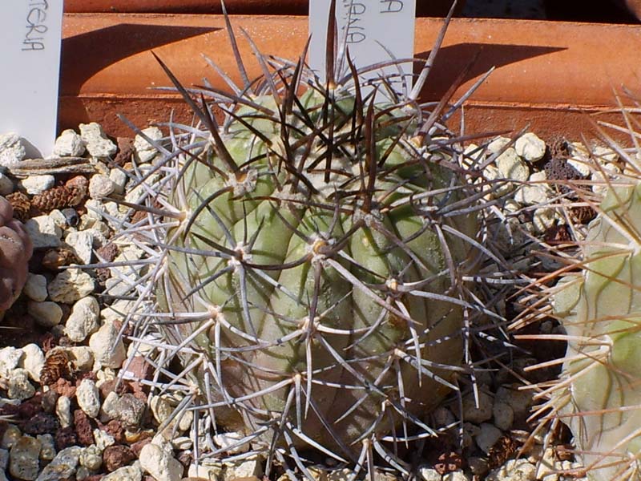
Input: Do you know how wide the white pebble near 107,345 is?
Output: 0.7 centimeters.
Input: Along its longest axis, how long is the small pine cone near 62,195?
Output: 1.5 centimeters.
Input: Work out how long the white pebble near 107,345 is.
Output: 1.0 centimeters.
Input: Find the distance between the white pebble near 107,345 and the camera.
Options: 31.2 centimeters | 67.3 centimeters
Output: 31.2 centimeters
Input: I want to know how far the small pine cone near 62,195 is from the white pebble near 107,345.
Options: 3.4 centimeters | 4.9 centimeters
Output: 4.9 centimeters
